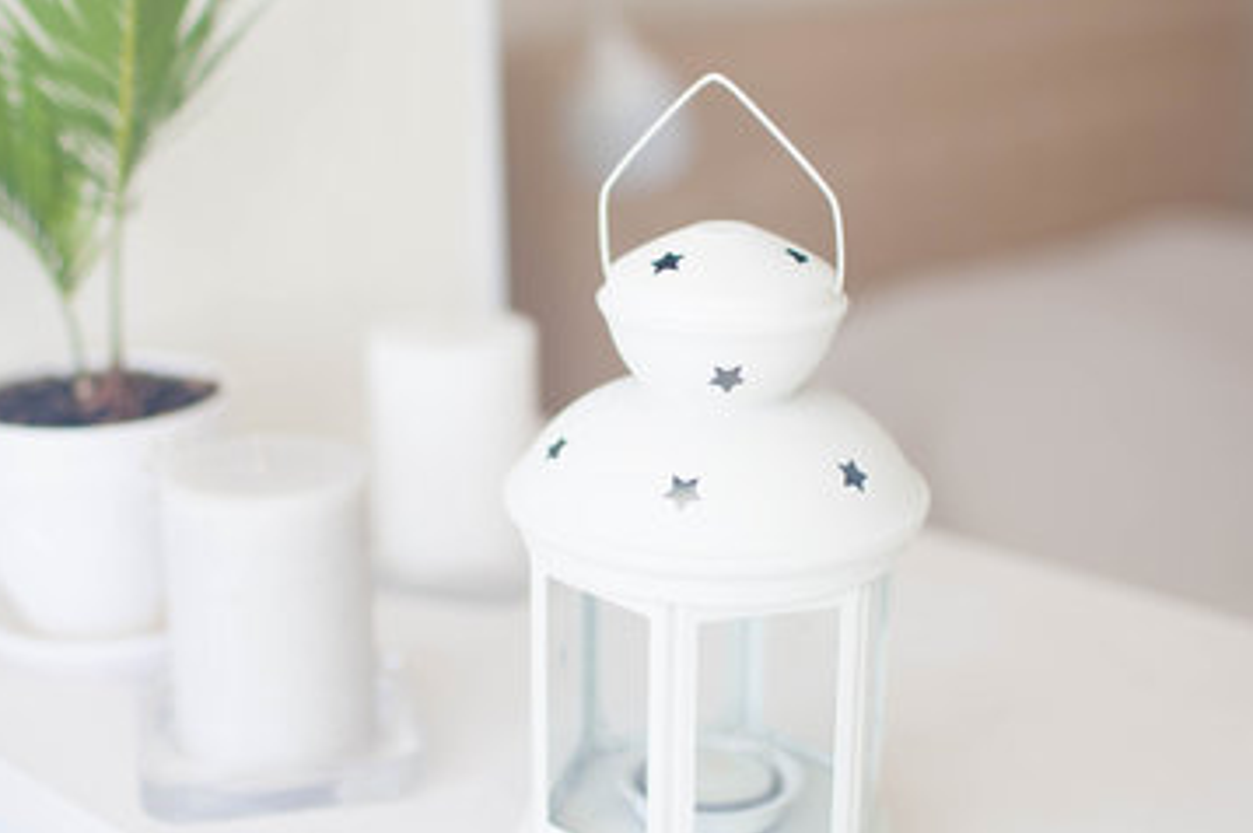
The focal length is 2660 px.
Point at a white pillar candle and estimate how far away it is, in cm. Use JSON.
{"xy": [267, 603], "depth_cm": 87.9}
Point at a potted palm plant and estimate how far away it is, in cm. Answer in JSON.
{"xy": [68, 194], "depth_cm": 95.1}
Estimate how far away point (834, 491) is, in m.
0.79
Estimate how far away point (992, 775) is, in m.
0.93
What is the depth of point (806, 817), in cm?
85.5
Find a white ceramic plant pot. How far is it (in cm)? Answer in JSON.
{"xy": [75, 509], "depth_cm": 94.5}
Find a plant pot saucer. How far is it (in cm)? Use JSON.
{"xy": [61, 649], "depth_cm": 95.8}
